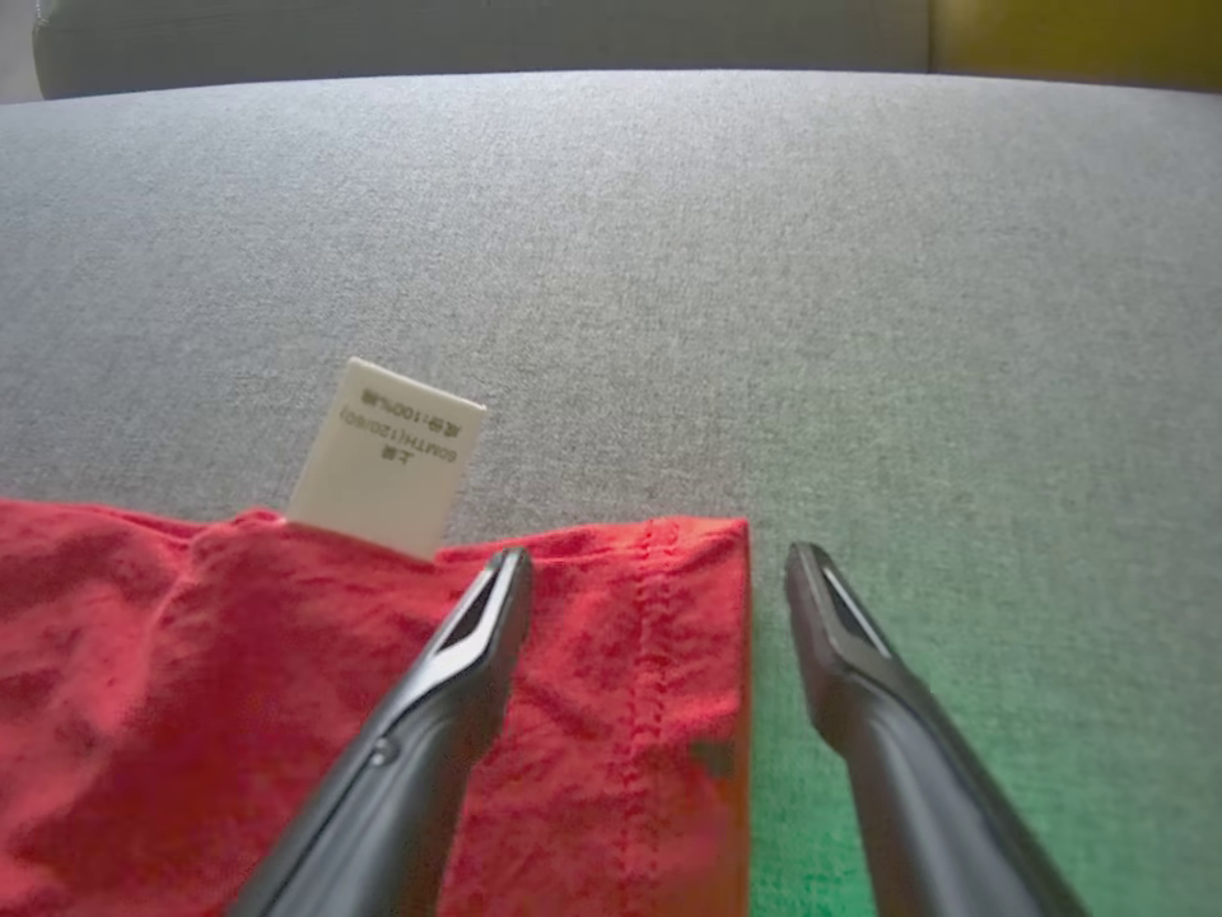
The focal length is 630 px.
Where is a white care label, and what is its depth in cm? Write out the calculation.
Location: (387, 456)
Edge pixels: (359, 537), (417, 381)
Apparent size = sqrt((417 - 359)^2 + (537 - 381)^2) = 166 px
Real size ≈ 3.2 cm
Depth = focal length * real size / apparent size = 630 * 3.2 / 166 = 12.1 cm
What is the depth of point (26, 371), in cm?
16.3
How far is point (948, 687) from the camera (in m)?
0.11
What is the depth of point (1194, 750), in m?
0.10
